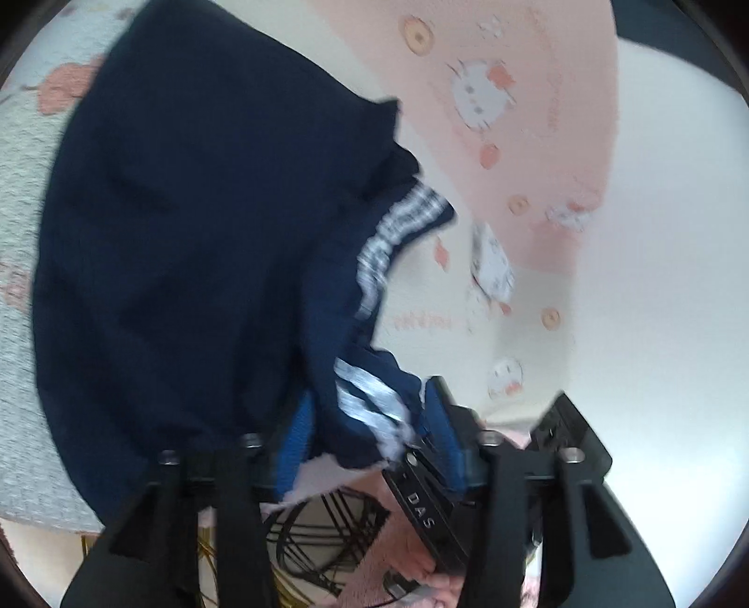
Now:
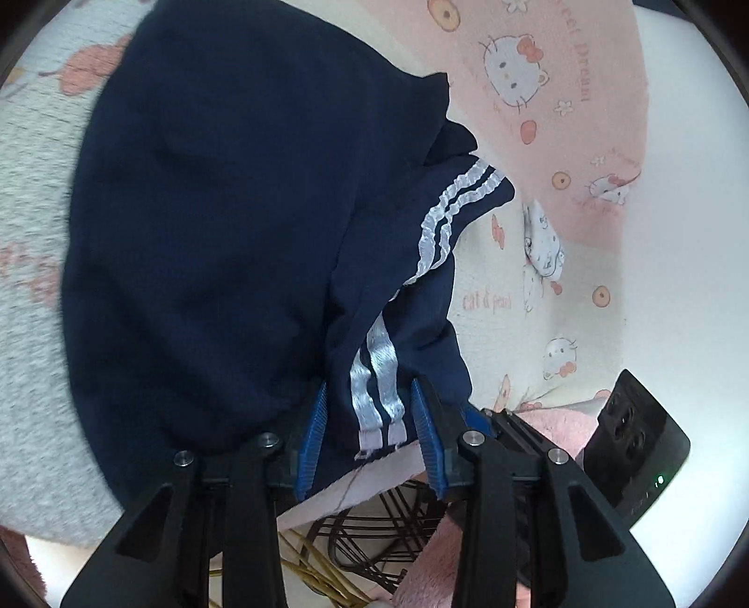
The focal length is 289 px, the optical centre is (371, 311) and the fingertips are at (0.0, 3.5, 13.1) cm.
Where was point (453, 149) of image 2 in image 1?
[397, 176]
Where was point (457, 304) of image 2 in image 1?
[389, 324]
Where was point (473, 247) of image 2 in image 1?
[410, 268]
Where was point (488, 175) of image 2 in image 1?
[429, 201]
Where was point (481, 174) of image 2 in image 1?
[422, 201]
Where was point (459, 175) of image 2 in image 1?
[397, 202]
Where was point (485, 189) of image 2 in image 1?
[425, 216]
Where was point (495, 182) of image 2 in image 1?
[436, 208]
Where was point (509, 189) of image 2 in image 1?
[452, 215]
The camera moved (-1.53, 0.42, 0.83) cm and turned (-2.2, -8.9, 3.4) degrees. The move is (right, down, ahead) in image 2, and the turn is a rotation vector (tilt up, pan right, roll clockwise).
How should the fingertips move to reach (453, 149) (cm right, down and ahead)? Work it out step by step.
Match in image 1: (397, 176)
Lens distortion: too large to triangulate
Depth ≈ 15.8 cm
Right of the camera ≈ 5.3 cm
Down from the camera ≈ -10.4 cm
From the fingertips = (right, down, depth) − fingertips = (5.3, -10.4, 15.8) − (0.0, 3.5, 13.1) = (5.3, -13.9, 2.7) cm
Between the fingers? no
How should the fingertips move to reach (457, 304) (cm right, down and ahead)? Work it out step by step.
Match in image 1: (389, 324)
Lens distortion: too large to triangulate
Depth ≈ 18.7 cm
Right of the camera ≈ 5.8 cm
Down from the camera ≈ -0.5 cm
From the fingertips = (right, down, depth) − fingertips = (5.8, -0.5, 18.7) − (0.0, 3.5, 13.1) = (5.8, -4.0, 5.6) cm
Between the fingers? no
